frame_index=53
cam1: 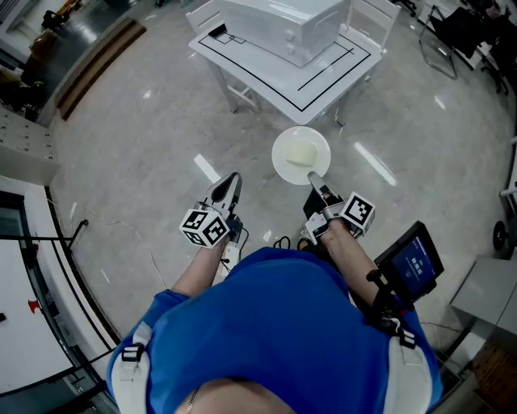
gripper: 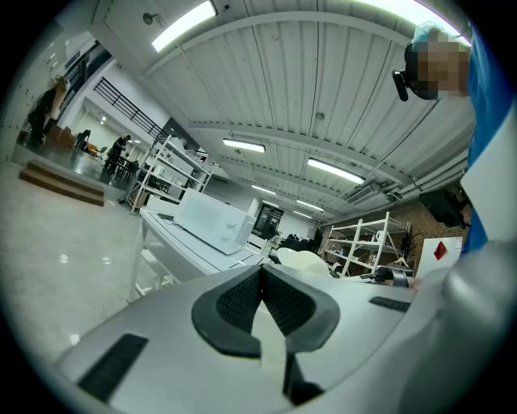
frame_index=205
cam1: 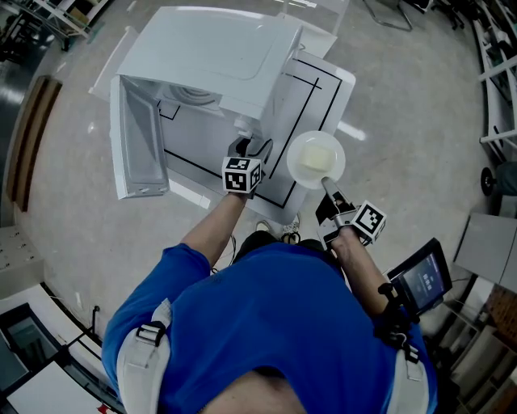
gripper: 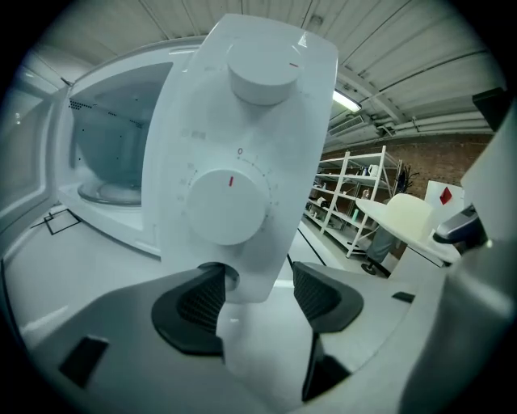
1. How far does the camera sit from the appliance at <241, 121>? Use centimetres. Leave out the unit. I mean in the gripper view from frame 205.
6.4
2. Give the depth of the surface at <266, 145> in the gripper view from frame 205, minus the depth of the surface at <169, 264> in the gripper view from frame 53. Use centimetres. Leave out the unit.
-47.2
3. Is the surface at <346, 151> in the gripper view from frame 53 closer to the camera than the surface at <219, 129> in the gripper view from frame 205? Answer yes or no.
no
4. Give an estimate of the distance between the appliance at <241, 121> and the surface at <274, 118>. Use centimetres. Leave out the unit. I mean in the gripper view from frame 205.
2.0
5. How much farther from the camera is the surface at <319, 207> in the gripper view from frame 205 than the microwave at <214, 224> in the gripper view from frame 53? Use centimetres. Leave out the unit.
273.7
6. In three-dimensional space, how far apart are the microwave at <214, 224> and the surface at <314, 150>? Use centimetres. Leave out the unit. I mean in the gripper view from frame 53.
261.7
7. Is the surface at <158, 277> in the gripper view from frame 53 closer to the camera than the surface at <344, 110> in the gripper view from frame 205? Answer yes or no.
yes
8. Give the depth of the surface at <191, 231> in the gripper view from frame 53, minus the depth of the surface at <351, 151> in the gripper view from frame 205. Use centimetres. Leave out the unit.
-215.6
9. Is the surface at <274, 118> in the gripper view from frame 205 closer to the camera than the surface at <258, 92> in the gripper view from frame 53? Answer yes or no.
yes
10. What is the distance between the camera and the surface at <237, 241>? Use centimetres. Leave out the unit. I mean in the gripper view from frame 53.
64.5
